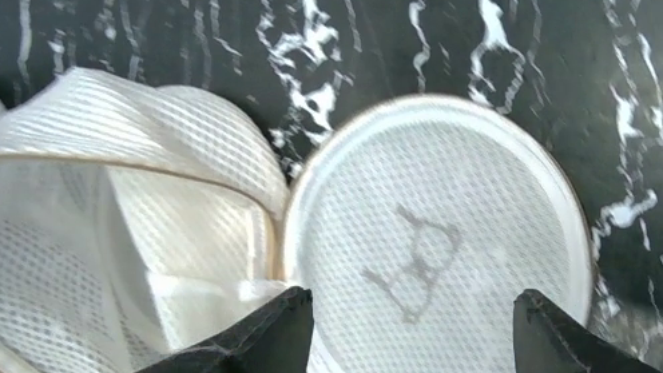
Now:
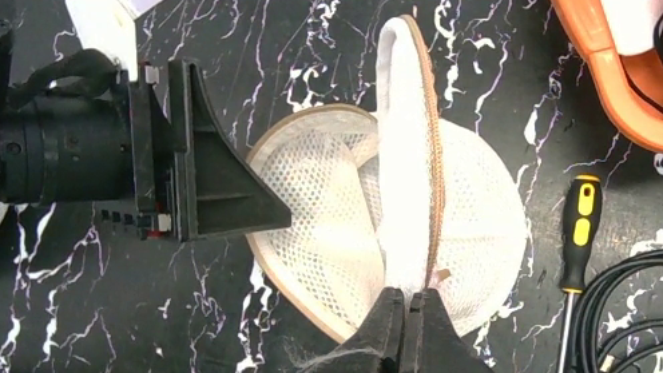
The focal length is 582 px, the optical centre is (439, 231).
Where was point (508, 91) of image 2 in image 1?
out of view
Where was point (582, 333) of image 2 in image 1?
out of view
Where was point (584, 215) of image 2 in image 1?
out of view
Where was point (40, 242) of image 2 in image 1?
hidden
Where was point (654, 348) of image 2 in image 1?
out of view
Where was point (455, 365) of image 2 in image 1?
on the gripper
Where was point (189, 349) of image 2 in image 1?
hidden
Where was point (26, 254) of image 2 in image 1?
hidden
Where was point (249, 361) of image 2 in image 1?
hidden
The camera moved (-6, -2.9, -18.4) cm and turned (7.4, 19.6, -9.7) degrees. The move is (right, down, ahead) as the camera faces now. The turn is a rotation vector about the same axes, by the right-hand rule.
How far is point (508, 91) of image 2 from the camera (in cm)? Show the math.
Match in image 1: out of view, so can't triangulate
Depth by eye: about 44.9 cm
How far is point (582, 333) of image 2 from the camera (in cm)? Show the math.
Match in image 1: out of view, so can't triangulate
Depth by eye: about 41.7 cm
